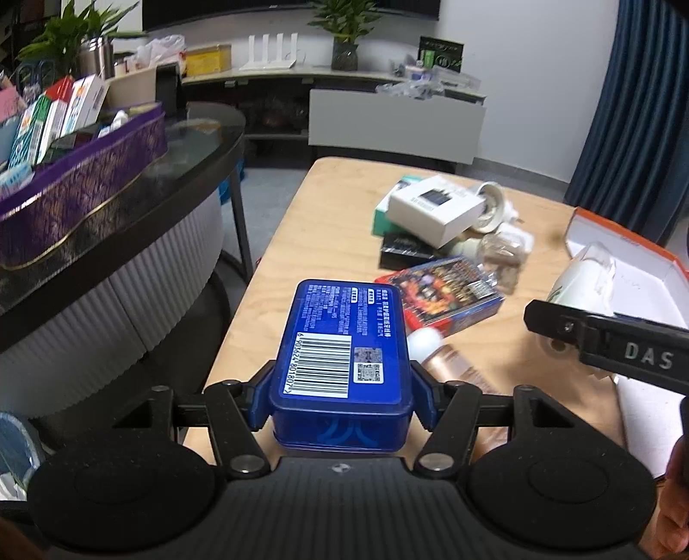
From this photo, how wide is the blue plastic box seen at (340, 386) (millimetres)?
approximately 54 mm
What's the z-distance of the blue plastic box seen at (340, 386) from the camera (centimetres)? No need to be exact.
approximately 12 cm
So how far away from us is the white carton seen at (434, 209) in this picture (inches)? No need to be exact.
approximately 10 in
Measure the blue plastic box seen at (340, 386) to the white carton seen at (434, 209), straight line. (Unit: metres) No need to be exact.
approximately 0.18 m
